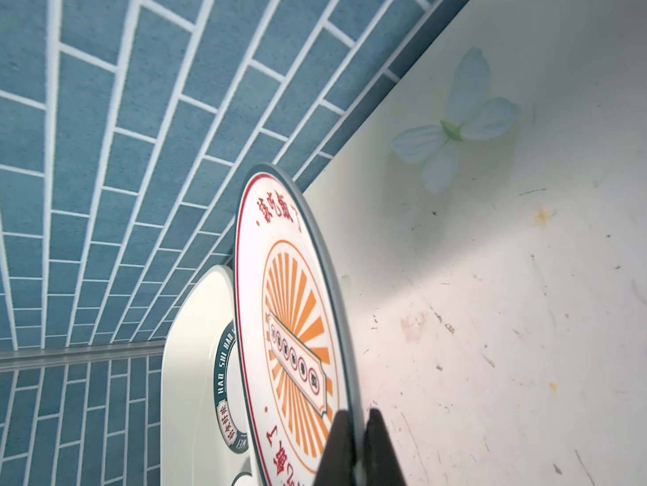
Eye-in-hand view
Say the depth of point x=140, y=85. approx. 285 mm
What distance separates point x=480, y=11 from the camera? approx. 245 mm
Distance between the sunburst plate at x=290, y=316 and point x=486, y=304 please approx. 150 mm
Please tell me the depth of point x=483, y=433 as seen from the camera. approx. 204 mm
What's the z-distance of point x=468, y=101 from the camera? approx. 246 mm
